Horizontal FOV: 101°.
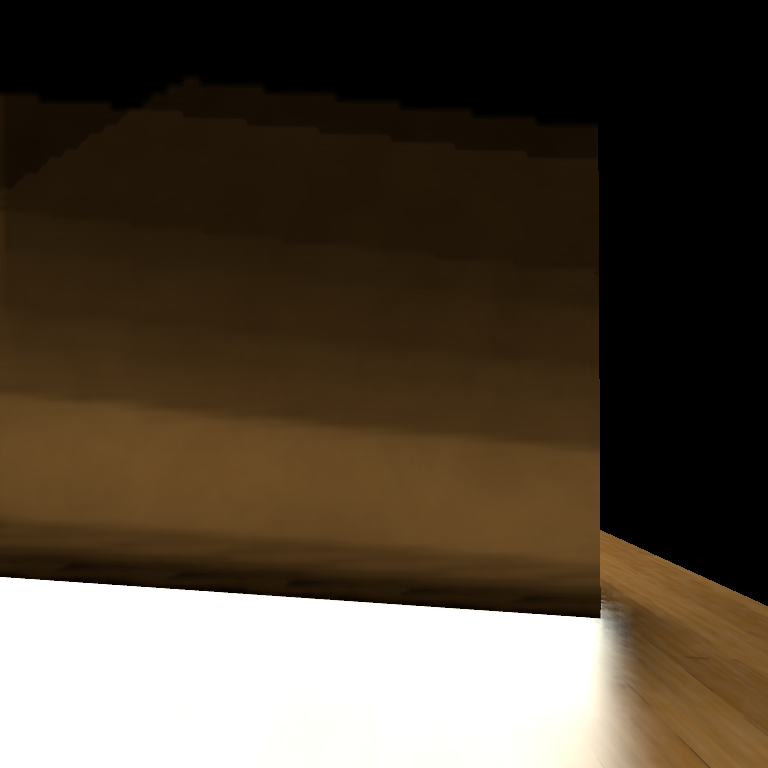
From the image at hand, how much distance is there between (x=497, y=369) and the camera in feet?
3.460

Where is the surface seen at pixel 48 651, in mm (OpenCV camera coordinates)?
(-702, 560, 660)

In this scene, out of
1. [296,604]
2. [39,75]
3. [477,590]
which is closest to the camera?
[296,604]

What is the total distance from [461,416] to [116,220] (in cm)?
133.0

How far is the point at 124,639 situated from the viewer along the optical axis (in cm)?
71.2

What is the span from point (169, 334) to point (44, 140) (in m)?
0.836

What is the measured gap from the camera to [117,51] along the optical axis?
1148 mm

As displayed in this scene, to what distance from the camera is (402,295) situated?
1074 mm

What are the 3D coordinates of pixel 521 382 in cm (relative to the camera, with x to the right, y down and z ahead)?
(45.9, -0.5, 105.2)

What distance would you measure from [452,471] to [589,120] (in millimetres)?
1407

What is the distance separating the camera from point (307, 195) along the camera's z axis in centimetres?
110.7

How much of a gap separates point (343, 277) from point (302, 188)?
0.359 m

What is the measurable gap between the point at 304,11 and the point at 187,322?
1278 millimetres

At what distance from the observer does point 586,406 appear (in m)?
1.051

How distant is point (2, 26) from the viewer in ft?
3.743

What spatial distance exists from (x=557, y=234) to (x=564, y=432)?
701 mm

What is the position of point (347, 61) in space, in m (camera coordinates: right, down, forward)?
(-0.137, -1.210, 1.183)

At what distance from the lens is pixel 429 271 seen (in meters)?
1.089

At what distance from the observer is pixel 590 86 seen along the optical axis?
121.5cm

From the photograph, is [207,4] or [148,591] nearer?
[148,591]

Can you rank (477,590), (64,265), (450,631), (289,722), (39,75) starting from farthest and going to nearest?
(39,75), (64,265), (477,590), (450,631), (289,722)

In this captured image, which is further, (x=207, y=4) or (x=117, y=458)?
(x=207, y=4)

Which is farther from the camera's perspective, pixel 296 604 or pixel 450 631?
pixel 296 604
